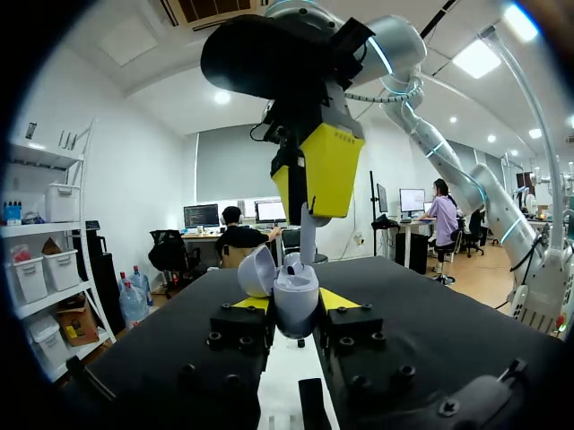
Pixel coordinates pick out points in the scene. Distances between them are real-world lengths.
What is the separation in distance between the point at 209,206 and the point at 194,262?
871 millimetres

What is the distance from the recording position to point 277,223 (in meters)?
2.79

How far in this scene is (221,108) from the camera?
218.4 centimetres

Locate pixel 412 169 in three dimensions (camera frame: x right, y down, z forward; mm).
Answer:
(2084, -876, 2843)

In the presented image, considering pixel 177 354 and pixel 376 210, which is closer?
pixel 177 354

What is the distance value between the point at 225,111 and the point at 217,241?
188.6cm

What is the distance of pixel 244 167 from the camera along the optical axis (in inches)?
111.55

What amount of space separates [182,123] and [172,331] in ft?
10.11

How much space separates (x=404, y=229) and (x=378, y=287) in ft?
7.22

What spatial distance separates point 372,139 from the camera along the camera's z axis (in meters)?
2.82

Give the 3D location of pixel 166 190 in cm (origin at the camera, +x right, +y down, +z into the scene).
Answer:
(-193.5, -42.3, 232.7)

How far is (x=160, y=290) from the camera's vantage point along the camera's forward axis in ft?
6.22

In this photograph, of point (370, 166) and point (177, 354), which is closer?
point (177, 354)

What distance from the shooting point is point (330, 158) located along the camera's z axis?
0.250ft

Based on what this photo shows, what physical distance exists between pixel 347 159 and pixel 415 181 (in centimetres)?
354.8

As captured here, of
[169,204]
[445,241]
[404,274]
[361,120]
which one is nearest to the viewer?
[404,274]

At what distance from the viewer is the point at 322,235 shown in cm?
294.5

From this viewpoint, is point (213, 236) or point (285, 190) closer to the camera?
point (285, 190)

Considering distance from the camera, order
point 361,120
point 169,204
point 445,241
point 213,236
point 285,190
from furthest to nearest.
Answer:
1. point 361,120
2. point 169,204
3. point 213,236
4. point 445,241
5. point 285,190

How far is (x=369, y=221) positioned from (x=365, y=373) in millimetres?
3166

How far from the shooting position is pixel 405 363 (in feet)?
0.51

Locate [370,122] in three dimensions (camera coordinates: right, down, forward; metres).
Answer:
(1.312, -1.686, 2.809)

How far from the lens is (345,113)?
0.08m
